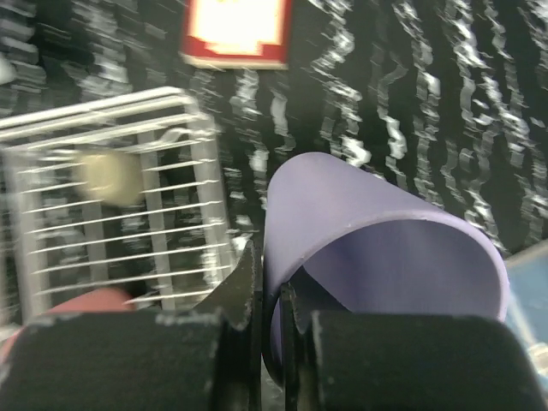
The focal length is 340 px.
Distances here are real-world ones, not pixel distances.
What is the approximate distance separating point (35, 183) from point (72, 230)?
90mm

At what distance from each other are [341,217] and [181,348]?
0.254 feet

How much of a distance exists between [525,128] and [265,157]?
32.3 cm

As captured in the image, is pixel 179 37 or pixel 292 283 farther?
pixel 179 37

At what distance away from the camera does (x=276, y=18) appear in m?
0.433

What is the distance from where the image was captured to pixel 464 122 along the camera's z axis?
16.31 inches

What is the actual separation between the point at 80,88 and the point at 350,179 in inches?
18.77

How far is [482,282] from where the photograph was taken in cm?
12.1

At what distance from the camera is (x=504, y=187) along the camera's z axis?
0.405 m

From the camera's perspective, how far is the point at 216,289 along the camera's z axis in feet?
0.307

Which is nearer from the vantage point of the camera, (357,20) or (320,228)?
(320,228)

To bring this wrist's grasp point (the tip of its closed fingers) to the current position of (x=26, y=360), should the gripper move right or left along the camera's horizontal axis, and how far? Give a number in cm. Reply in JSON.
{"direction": "left", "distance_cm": 2.1}

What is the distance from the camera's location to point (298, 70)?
440 millimetres

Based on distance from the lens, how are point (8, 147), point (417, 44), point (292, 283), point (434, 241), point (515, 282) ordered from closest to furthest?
1. point (292, 283)
2. point (434, 241)
3. point (515, 282)
4. point (417, 44)
5. point (8, 147)

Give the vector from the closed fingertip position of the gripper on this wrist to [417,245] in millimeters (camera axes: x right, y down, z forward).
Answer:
(71, -2, 15)

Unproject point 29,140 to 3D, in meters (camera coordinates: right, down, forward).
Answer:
(-0.344, -0.095, 0.459)

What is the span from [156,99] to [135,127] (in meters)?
0.091

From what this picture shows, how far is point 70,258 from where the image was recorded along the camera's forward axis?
46.2cm

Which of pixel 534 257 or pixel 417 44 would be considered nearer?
pixel 534 257

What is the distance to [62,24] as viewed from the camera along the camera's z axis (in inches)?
18.95

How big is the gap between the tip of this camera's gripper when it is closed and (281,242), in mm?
31

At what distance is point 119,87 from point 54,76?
0.339 ft

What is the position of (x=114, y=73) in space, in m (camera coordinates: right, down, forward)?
(-0.230, -0.192, 0.469)

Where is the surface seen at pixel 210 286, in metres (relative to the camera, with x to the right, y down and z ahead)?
(-0.088, 0.101, 0.439)

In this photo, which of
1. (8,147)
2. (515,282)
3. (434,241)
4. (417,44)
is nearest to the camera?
(434,241)

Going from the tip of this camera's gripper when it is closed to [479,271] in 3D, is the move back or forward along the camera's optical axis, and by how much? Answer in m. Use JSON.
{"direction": "back", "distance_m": 0.028}

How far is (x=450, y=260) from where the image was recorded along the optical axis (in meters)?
0.138
